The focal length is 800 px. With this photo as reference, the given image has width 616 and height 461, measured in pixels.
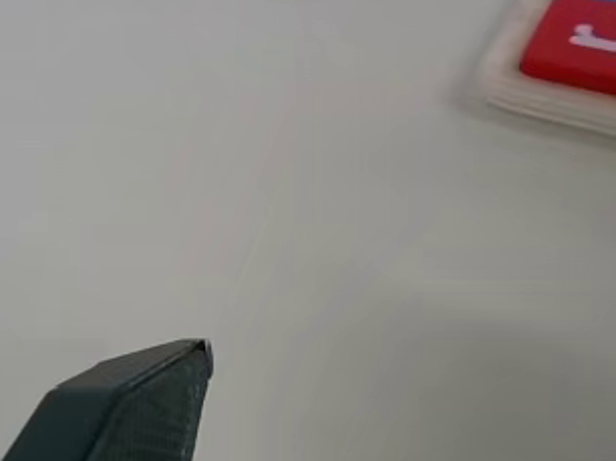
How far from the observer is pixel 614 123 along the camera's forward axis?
17.9 centimetres

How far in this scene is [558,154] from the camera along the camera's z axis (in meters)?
0.180

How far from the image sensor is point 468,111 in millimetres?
195

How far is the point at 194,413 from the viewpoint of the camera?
3.78 inches

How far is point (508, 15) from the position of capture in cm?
21.6

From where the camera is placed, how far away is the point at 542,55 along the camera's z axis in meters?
0.189

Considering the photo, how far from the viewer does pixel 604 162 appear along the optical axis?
0.580ft

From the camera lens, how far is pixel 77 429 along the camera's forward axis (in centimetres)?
7.1

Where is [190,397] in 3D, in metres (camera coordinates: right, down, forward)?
(-0.014, 0.020, 0.095)

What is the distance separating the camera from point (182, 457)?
0.297ft
